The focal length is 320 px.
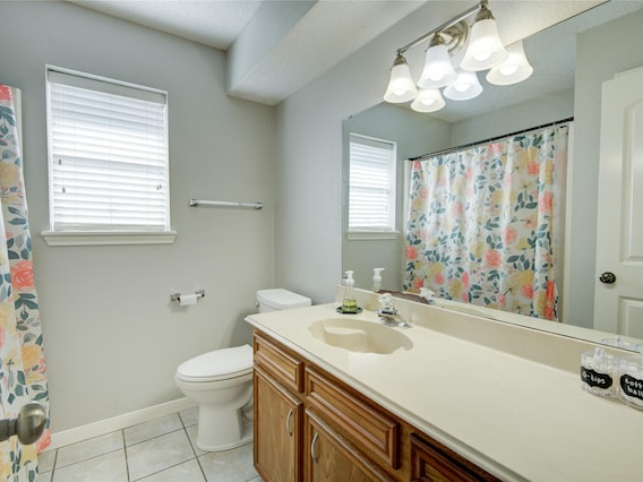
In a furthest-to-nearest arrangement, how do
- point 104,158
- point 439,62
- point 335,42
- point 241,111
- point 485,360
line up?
point 241,111, point 104,158, point 335,42, point 439,62, point 485,360

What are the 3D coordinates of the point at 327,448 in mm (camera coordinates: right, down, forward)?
(21, 681, 1052)

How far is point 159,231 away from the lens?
2137 mm

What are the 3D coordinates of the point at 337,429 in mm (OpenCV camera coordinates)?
(53, 597, 1015)

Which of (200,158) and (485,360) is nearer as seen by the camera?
(485,360)

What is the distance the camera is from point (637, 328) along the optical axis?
2.89 feet

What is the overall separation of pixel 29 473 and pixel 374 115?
2373 mm

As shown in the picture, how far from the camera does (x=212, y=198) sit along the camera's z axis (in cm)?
234

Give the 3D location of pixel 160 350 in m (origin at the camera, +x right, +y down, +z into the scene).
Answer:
(-1.09, 0.74, 2.20)

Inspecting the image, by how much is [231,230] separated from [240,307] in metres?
0.60

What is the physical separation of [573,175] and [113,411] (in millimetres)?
2692

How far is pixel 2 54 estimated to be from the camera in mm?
1738

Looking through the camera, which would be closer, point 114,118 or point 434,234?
point 434,234

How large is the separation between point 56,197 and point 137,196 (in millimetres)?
407

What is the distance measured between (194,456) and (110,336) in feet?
2.93

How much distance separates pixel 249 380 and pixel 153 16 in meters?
2.27

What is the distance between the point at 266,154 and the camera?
2.56 metres

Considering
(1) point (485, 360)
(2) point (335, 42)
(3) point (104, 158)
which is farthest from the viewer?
(3) point (104, 158)

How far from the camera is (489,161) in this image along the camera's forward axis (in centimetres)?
125

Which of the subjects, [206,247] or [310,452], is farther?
[206,247]

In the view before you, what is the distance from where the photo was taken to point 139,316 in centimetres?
213

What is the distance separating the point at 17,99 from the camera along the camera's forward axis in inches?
67.3

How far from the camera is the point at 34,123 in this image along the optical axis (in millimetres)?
1814
